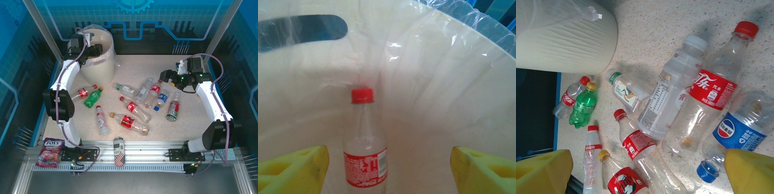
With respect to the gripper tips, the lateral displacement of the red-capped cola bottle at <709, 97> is 93 mm right.
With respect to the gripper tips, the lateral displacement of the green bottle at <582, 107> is 202 mm left.
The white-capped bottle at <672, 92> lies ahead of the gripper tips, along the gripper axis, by 183 mm.
